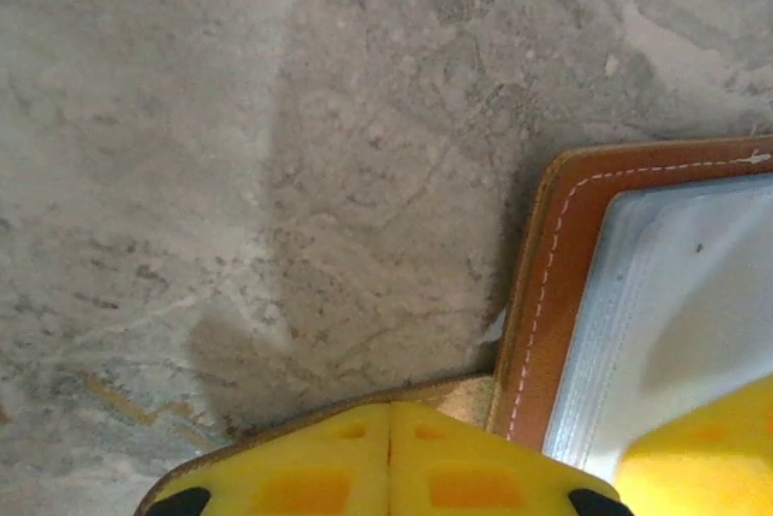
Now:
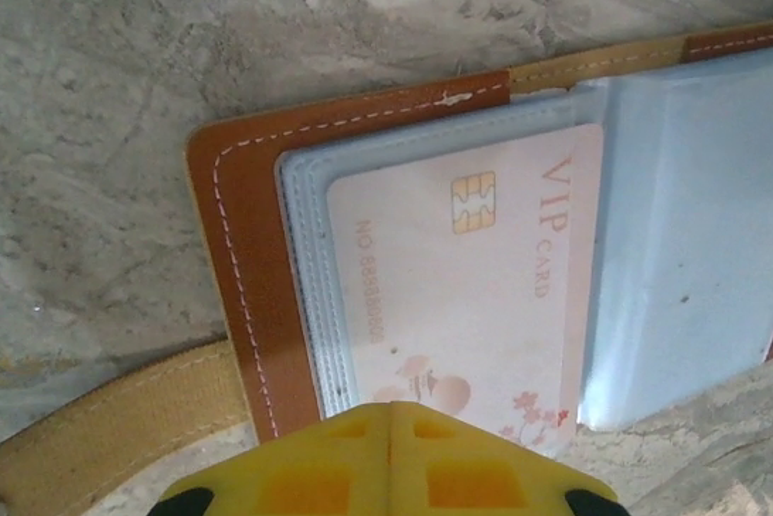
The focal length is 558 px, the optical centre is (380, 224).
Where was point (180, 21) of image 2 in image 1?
[493, 81]
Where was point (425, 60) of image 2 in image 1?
[684, 132]
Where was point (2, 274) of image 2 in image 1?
[254, 341]
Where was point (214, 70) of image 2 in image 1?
[507, 133]
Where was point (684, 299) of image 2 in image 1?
out of view
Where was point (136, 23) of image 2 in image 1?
[454, 80]
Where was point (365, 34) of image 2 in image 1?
[643, 104]
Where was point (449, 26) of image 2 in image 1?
[712, 99]
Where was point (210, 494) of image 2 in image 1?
on the gripper
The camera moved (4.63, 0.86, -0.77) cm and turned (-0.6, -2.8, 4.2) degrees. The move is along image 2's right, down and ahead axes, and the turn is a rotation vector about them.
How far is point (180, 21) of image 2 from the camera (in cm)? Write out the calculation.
In image 1: (493, 81)
Lens distortion: small
Corrected for the turn = (493, 81) rotated by (0.6, 2.8, -4.2) degrees = (511, 64)
Parallax in x = 511 - 180 = 331 px
Pixels from centre = 511 - 380 = 131 px
Depth = (focal length * move right - pixels from centre * move ahead) / parallax = (558 * 4.63 - 131 * (-0.77)) / 331 = (2583.54 - (-100.87)) / 331 = 2684.41 / 331 = 8.1 cm
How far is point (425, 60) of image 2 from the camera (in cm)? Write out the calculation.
In image 1: (684, 132)
Lens distortion: small
Corrected for the turn = (684, 132) rotated by (0.6, 2.8, -4.2) degrees = (713, 100)
Parallax in x = 713 - 425 = 288 px
Pixels from centre = 713 - 380 = 333 px
Depth = (focal length * move right - pixels from centre * move ahead) / parallax = (558 * 4.63 - 333 * (-0.77)) / 288 = (2583.54 - (-256.41)) / 288 = 2839.95 / 288 = 9.9 cm
